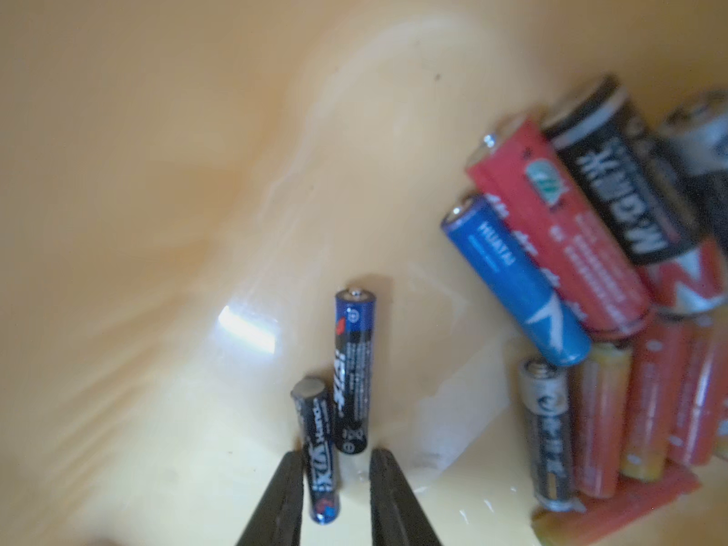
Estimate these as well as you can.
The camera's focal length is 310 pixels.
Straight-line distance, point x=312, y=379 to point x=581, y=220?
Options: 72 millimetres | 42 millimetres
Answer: 72 millimetres
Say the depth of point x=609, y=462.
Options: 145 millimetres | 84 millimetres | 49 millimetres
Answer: 84 millimetres
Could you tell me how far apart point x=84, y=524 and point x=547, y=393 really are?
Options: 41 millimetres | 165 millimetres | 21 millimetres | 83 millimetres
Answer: 165 millimetres
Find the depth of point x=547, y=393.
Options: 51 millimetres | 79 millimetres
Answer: 79 millimetres
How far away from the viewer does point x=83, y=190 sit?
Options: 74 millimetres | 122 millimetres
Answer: 74 millimetres
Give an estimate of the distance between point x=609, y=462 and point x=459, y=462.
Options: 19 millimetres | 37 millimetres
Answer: 37 millimetres
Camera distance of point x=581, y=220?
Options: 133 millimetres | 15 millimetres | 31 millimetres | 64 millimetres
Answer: 64 millimetres
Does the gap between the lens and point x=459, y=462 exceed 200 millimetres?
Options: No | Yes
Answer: No
